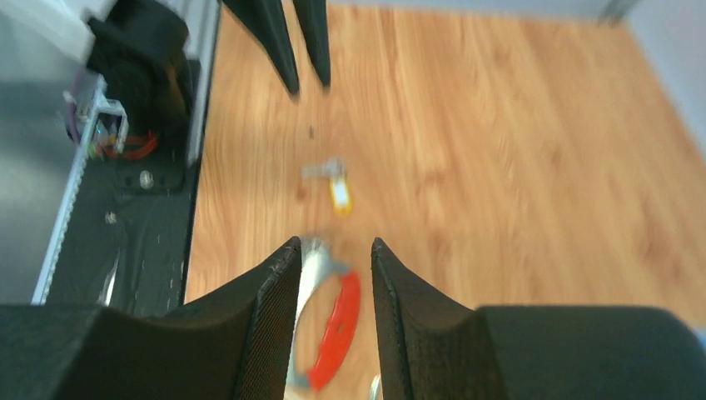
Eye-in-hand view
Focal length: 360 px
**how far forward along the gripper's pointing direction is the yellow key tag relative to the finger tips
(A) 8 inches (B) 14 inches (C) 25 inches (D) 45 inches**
(A)

